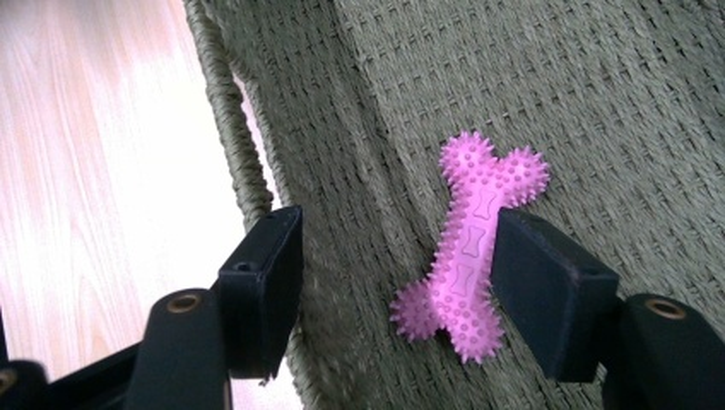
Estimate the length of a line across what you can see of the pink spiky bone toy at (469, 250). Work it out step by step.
True span ≈ 9.3 cm
Endpoints: (445, 329), (498, 157)
Apparent span = √((498 − 445)² + (329 − 157)²) = 180 px
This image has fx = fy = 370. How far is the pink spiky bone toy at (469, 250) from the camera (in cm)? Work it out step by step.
Distance = focal length × true span ÷ apparent span = 370 × 9.3 ÷ 180 = 19.1 cm
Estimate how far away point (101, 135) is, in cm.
28.0
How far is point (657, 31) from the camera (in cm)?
21.8
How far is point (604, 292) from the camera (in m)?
0.07
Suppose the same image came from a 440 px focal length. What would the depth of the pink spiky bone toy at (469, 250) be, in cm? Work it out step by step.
Distance = focal length × true span ÷ apparent span = 440 × 9.3 ÷ 180 = 22.7 cm
